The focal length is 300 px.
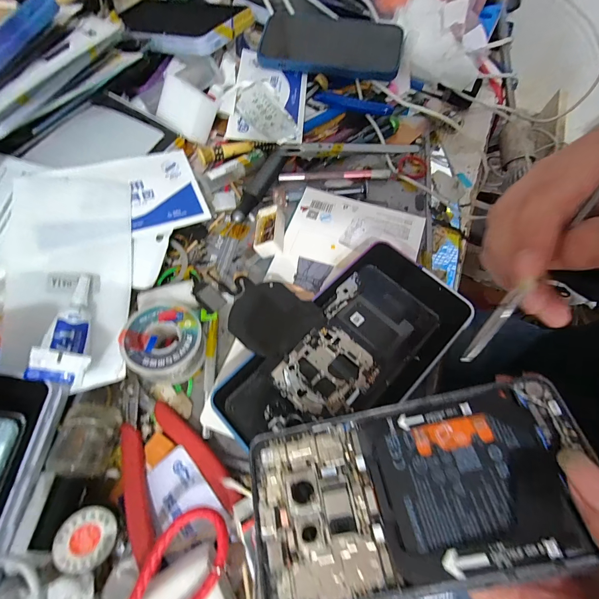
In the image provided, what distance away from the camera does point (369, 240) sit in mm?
277

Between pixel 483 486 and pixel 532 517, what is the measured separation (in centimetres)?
2.0

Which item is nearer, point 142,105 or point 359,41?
point 142,105

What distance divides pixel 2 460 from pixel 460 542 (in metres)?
0.243

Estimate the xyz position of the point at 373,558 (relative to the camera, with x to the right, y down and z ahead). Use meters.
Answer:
(0.033, 0.114, 0.134)

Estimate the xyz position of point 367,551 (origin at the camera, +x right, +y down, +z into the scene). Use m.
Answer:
(0.030, 0.113, 0.135)

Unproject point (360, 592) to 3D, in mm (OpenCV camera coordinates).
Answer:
(26, 125, 129)

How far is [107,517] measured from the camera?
0.182 metres

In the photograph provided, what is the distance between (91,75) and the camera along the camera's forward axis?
0.971ft

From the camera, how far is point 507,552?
0.409ft

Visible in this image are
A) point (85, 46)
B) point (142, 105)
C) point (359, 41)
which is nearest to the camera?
point (85, 46)

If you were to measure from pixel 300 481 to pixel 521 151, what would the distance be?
0.465 m

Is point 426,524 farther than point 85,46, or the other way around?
point 85,46

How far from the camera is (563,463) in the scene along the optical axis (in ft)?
0.438

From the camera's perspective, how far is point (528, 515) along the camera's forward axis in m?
0.131

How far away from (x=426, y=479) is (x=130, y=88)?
473 millimetres

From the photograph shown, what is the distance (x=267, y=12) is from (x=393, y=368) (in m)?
0.460

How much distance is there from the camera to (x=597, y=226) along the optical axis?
0.134 meters

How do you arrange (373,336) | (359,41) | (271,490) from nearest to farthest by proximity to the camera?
1. (271,490)
2. (373,336)
3. (359,41)

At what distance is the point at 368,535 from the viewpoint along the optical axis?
0.138 m

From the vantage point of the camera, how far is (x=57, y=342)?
21.0 cm

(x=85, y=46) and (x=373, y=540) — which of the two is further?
(x=85, y=46)

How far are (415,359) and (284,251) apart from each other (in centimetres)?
14.1
